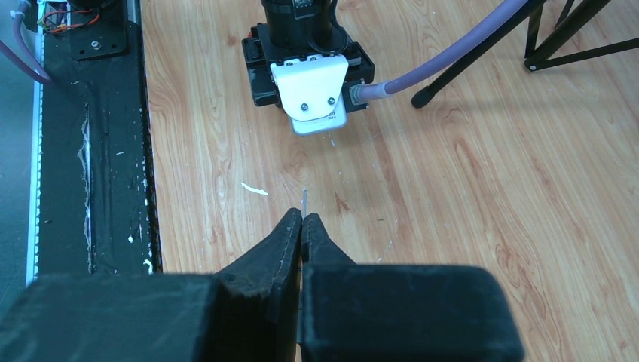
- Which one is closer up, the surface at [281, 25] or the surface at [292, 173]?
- Between the surface at [281, 25] and the surface at [292, 173], the one closer to the camera is the surface at [281, 25].
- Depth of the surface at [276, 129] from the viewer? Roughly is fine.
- Measured from the camera, the surface at [276, 129] is 39 centimetres away.
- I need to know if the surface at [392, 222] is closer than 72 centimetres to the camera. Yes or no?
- yes
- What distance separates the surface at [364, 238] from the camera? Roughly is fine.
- Seen from the camera, the surface at [364, 238] lies at a depth of 35 centimetres.
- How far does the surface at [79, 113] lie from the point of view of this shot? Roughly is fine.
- Looking through the camera, the surface at [79, 113] is about 39 centimetres away.
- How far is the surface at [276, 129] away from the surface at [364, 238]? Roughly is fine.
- The surface at [276, 129] and the surface at [364, 238] sit about 16 centimetres from each other.
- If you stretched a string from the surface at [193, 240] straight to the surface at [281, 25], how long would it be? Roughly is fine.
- The 3D distance between the surface at [193, 240] and the surface at [281, 25] comes to 24 centimetres.
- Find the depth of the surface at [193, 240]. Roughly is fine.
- The depth at the surface at [193, 240] is 35 centimetres.
